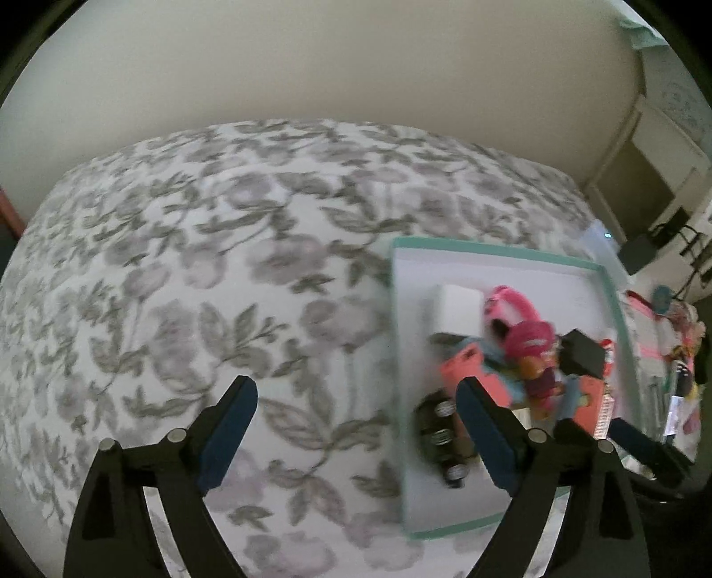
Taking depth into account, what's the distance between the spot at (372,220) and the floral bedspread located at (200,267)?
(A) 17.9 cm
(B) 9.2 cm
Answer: (A)
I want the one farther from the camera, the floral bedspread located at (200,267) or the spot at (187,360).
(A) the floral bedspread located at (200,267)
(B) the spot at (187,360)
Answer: (A)
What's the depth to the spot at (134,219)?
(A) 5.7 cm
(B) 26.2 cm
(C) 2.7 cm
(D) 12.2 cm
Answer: (B)
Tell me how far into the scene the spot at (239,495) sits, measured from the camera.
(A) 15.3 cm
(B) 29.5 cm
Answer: (A)
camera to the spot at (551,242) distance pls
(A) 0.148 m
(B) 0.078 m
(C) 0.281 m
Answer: (C)
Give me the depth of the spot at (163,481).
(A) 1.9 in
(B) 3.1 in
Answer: (A)
